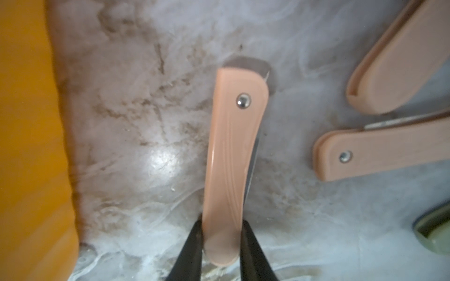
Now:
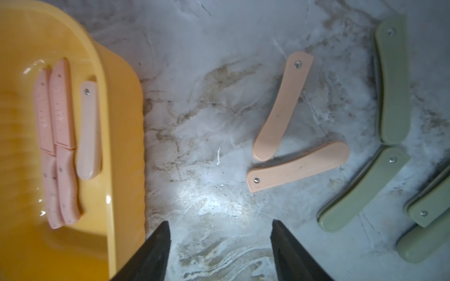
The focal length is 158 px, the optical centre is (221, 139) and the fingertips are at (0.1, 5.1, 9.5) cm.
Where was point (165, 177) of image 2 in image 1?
[129, 136]
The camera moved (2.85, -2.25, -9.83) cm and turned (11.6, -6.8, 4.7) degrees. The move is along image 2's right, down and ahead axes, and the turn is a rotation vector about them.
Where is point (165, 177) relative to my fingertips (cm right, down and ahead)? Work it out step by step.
Same point in image 1: (129, 136)
Lens distortion: small
Corrected for the turn = (129, 136) rotated by (-11.6, 6.8, -4.7) degrees = (152, 174)
Disparity in x = 152 - 165 = -13 px
Pixels from centre = 152 - 221 = -69 px
Depth = (focal length * move right - pixels from centre * move ahead) / disparity = (158 * 2.85 - (-69) * (-9.83)) / (-13) = (450.3 - 678.27) / (-13) = -227.97 / (-13) = 17.5 cm
Right of the camera: about -6.2 cm
Down from the camera: about 3.9 cm
Offset = (right, down, depth) - fingertips = (-6.2, 3.9, 17.5) - (0.1, 5.1, 9.5) = (-6.3, -1.2, 8.0) cm
Would closing now pinch that exact spot? no
